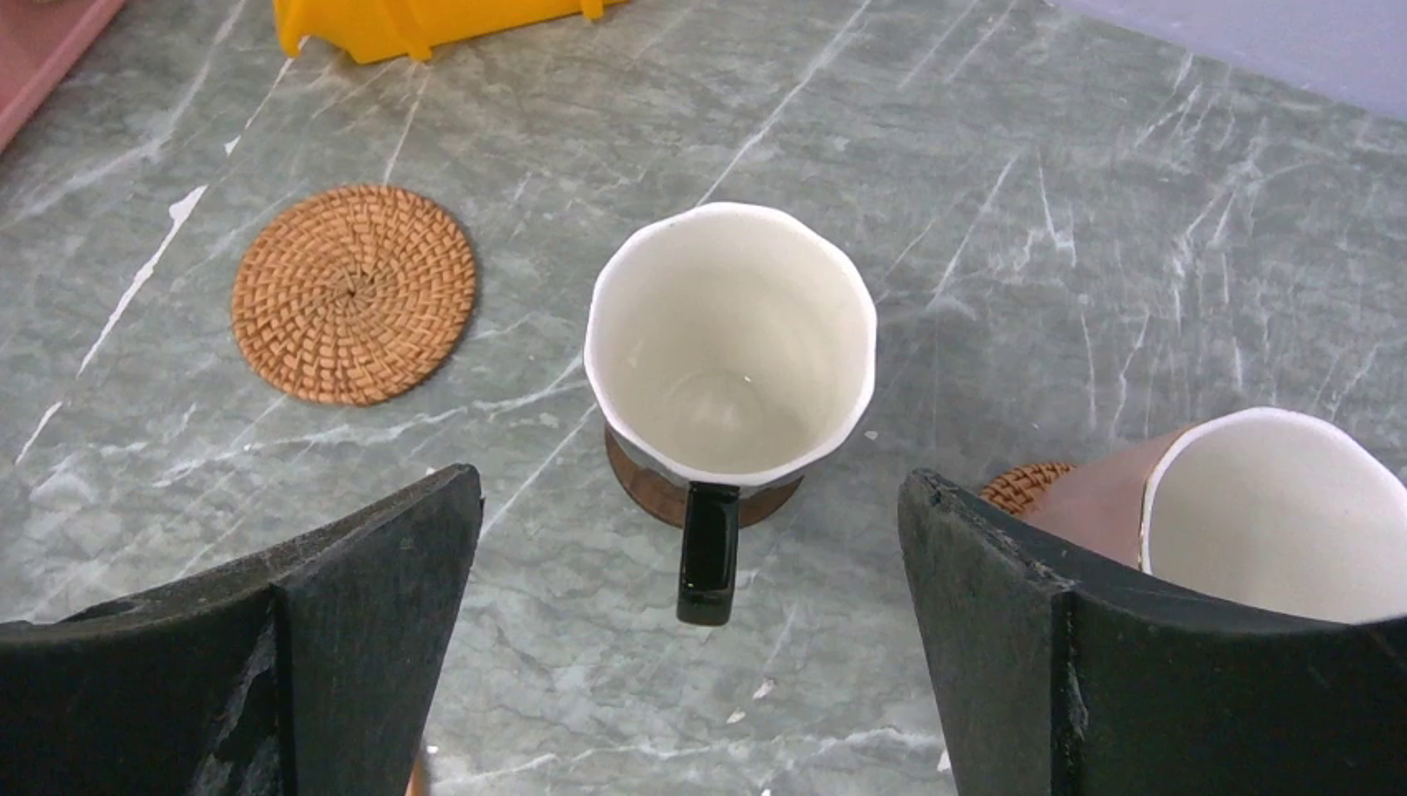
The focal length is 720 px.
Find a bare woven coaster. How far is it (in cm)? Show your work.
Pixel: (354, 282)
Edges: (235, 287), (473, 302)
Size in the image = √((473 − 235)² + (302 − 287)²) = 238 px
Actual size ≈ 10.7 cm
Depth = focal length × actual size / size in the image = 720 × 10.7 / 238 = 32.4 cm
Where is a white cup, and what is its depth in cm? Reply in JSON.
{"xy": [730, 327], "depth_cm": 27.6}
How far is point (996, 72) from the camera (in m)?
0.377
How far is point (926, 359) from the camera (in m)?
0.330
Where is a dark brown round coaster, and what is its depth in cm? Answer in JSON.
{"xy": [666, 513], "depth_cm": 29.9}
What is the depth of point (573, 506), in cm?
30.3
